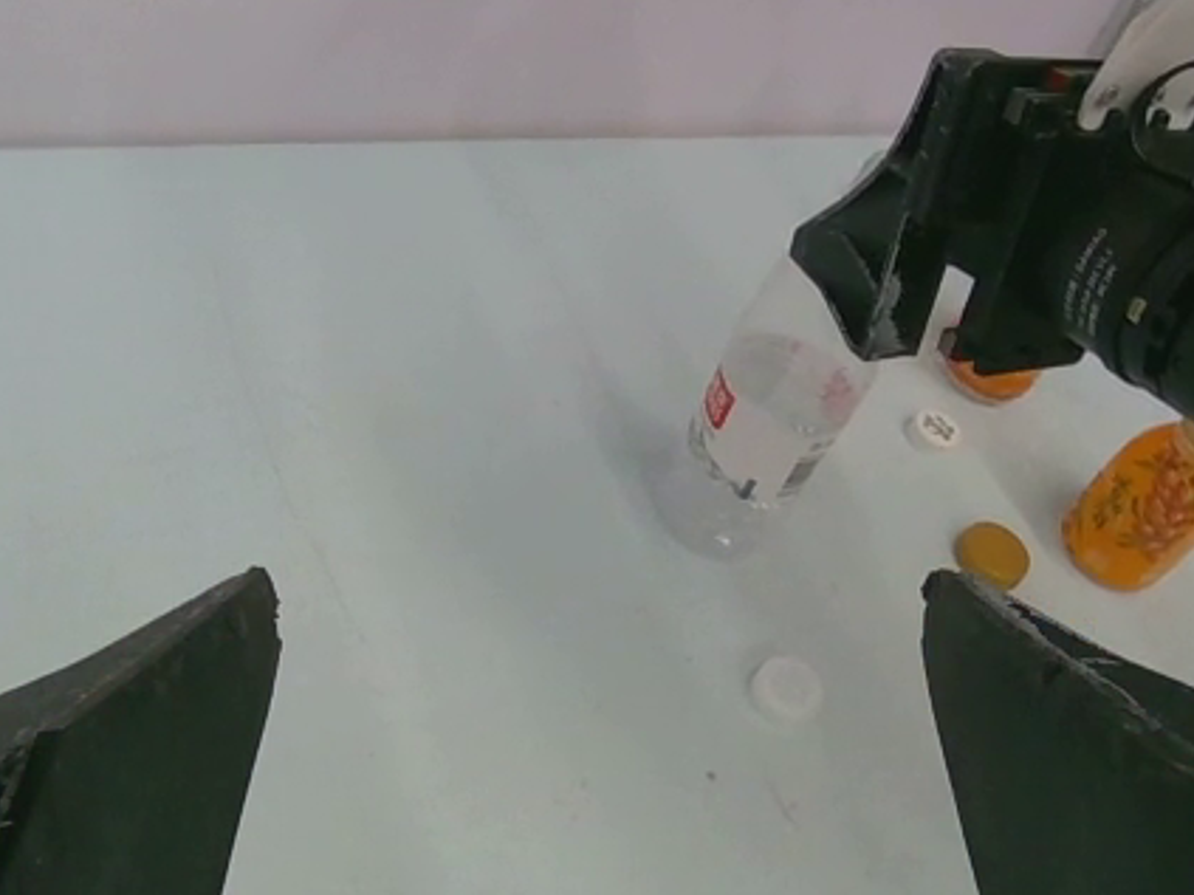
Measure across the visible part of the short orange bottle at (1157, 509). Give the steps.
True size: about 5.9 cm
Endpoints: (1112, 464), (1193, 546)
Apparent size = sqrt((1193 - 1112)^2 + (546 - 464)^2) = 115 px
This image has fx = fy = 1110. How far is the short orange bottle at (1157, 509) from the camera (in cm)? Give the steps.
Depth = focal length * true size / apparent size = 1110 * 5.9 / 115 = 56.9 cm
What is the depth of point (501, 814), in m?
0.445
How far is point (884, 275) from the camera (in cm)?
35.5
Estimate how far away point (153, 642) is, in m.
0.116
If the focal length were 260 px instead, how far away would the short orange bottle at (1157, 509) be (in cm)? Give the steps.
Depth = focal length * true size / apparent size = 260 * 5.9 / 115 = 13.3 cm
